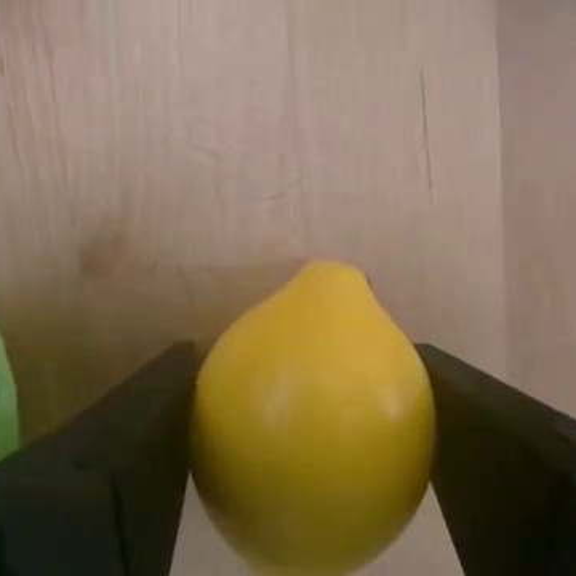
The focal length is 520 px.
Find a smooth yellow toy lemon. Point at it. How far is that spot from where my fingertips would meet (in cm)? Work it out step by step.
Where the fingertips would meet: at (311, 371), depth ≈ 10.9 cm
Smooth yellow toy lemon: at (314, 394), depth ≈ 8.1 cm
Ahead = object depth - fingertip depth = 8.1 - 10.9 = -2.8 cm
Right of the fingertips ≈ -0.2 cm
Down from the fingertips ≈ -0.1 cm
Total distance = √(ahead² + right² + down²) = √((-2.8)² + (-0.2)² + (-0.1)²) = 2.8 cm
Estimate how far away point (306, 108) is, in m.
0.11
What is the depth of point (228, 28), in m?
0.10
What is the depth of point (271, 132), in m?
0.11
